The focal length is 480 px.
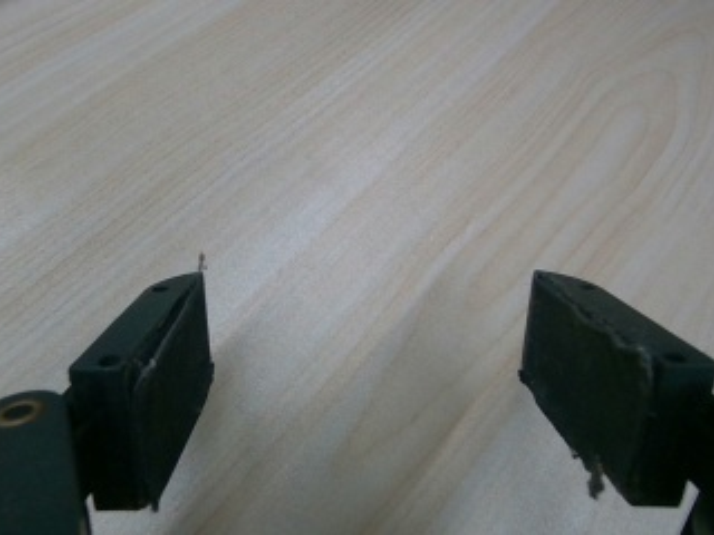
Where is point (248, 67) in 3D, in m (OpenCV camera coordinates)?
(-0.035, -0.065, 0.154)

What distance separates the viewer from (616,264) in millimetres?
141

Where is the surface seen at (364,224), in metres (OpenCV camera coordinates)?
(0.002, -0.012, 0.135)

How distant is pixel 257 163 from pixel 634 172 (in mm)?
118

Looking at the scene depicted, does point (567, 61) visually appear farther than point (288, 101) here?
Yes

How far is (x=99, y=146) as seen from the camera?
0.133m

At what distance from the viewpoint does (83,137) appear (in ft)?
0.439

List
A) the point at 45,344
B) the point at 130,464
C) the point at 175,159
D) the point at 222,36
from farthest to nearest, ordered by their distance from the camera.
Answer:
the point at 222,36, the point at 175,159, the point at 45,344, the point at 130,464

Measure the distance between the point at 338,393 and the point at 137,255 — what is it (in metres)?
0.062

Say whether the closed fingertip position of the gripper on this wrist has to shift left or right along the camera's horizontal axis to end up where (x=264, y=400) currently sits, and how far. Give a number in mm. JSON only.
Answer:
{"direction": "left", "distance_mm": 25}

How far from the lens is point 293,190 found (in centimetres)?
13.6

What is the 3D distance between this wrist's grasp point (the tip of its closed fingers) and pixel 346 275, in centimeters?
1.6

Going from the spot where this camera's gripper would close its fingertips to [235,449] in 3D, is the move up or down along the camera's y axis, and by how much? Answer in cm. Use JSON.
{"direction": "down", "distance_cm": 3.3}

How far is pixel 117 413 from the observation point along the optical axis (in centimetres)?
6.0

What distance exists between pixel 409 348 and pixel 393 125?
7.2 centimetres

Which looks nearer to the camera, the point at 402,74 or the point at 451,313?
the point at 451,313

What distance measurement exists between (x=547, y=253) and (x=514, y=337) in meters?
0.029

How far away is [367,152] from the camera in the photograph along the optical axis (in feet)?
0.478

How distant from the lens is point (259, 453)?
105mm

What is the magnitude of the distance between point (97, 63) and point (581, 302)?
15.2 cm

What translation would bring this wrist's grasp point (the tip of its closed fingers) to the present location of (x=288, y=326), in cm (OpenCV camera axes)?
(-2.1, 0.8, 0.6)

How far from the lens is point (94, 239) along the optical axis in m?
0.121

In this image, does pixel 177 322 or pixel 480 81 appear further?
pixel 480 81

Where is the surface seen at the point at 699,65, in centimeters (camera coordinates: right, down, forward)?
(12.7, -7.5, 18.6)

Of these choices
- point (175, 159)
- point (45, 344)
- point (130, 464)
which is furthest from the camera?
point (175, 159)

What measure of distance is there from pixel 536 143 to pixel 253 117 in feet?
0.295

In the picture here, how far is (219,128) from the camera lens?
14.2 cm
